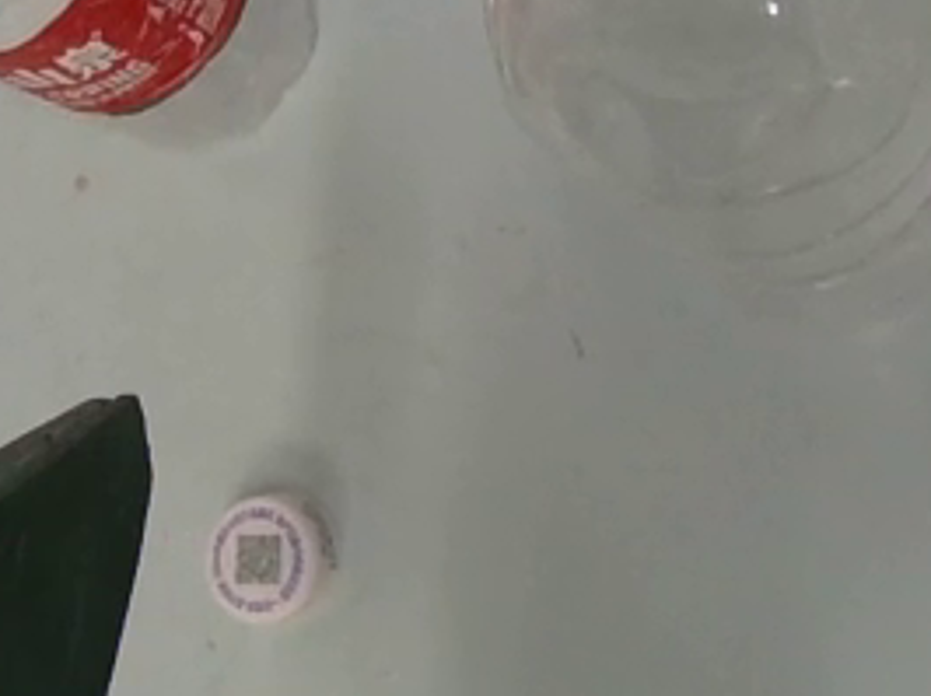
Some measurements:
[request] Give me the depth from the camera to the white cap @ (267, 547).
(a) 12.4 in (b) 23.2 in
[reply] (a)
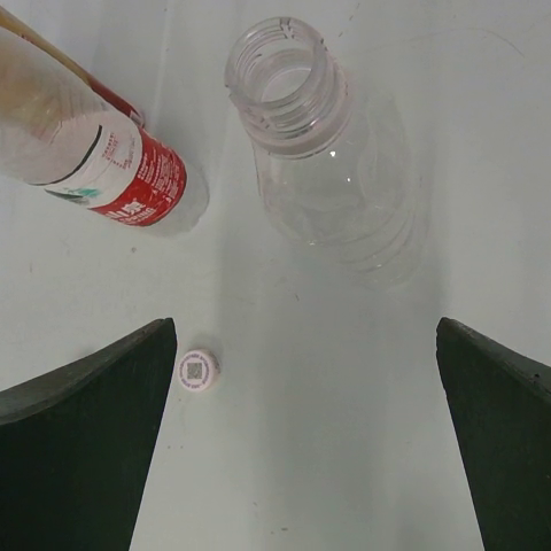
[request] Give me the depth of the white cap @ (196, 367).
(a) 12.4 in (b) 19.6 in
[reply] (a)
